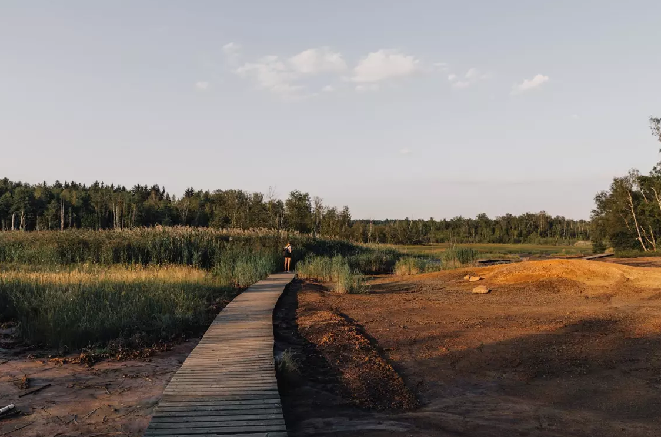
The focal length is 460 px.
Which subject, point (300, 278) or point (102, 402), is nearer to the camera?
point (102, 402)

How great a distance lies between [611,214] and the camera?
132 feet

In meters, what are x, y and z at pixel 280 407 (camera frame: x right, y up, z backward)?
(-0.50, -1.87, -4.53)

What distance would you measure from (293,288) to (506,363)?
8295 millimetres

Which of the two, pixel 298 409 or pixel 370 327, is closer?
pixel 298 409

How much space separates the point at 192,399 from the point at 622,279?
43.3 ft

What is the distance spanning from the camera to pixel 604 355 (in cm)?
746

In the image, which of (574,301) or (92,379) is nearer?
(92,379)

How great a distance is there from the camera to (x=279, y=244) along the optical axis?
2357 centimetres

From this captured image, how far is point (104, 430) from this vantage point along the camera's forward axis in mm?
4508

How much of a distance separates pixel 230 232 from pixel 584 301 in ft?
53.1

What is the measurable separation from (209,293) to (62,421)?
7.15 metres

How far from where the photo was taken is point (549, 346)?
7902 mm

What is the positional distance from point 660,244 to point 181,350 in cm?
4080

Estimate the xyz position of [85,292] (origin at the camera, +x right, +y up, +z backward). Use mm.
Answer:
(-5411, -1646, -9943)

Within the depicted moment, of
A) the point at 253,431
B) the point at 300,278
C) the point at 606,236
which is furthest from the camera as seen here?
the point at 606,236

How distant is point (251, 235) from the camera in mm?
23445

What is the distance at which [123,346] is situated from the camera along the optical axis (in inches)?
293

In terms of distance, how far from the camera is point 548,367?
22.6 ft

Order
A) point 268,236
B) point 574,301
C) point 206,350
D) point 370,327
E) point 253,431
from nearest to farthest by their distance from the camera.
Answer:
point 253,431 < point 206,350 < point 370,327 < point 574,301 < point 268,236

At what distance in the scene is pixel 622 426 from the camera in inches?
199

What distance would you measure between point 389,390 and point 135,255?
15.0 metres

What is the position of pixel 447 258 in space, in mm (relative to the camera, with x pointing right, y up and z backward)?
(6465, -2241, -25717)
